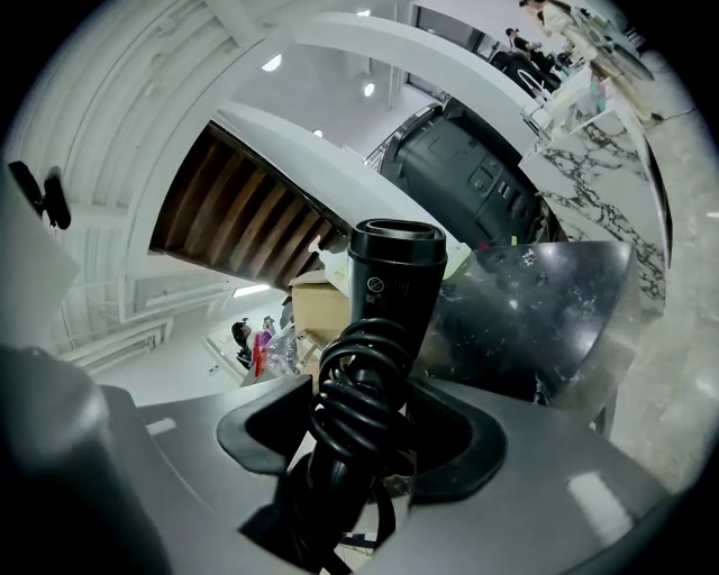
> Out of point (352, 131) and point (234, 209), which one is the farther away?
point (352, 131)
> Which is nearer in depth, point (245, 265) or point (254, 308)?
point (245, 265)
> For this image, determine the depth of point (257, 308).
~11 feet
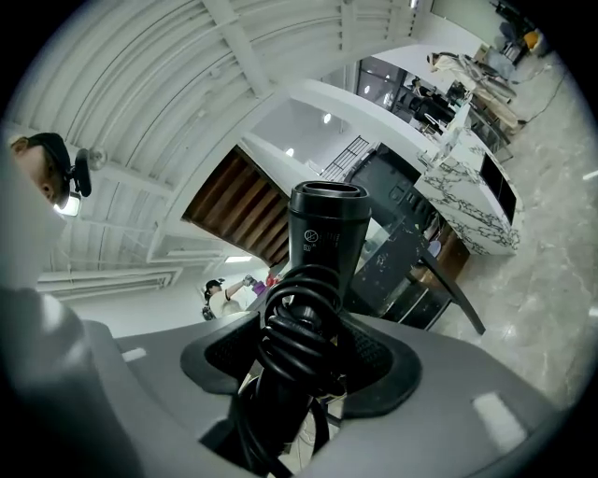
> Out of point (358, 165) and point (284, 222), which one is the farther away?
point (284, 222)
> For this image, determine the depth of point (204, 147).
~4 feet
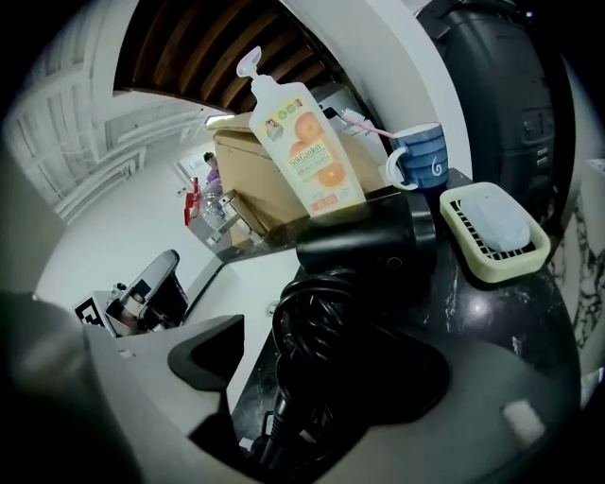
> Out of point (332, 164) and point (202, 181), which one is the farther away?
point (202, 181)
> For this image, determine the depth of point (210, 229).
~3 feet
